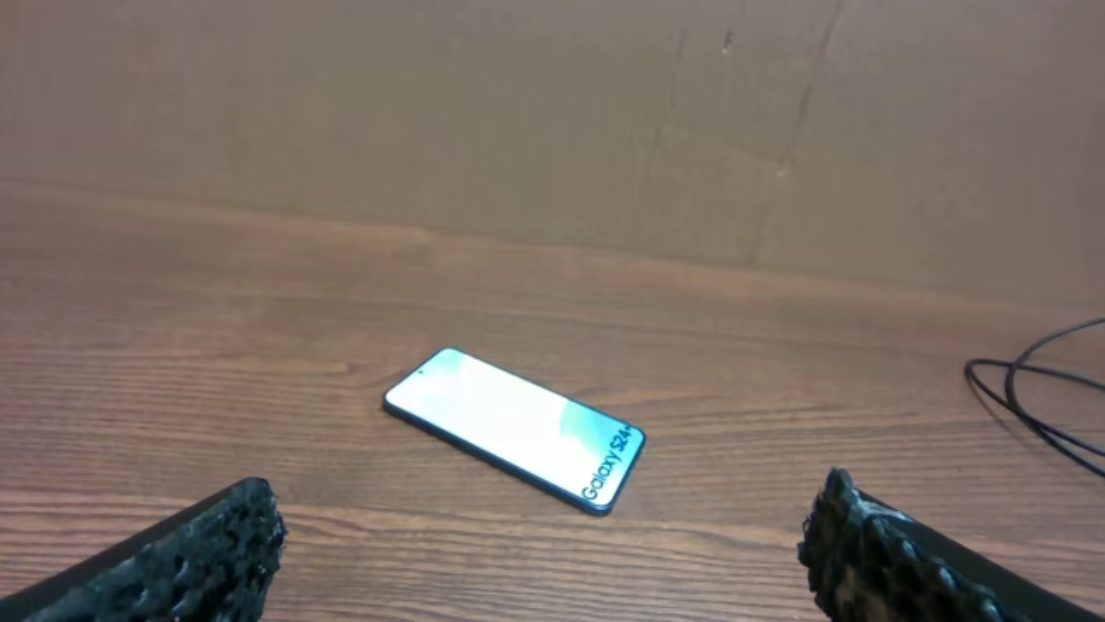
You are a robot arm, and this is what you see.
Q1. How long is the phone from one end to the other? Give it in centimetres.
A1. 15.7 cm

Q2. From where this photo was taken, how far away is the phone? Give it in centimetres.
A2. 34.2 cm

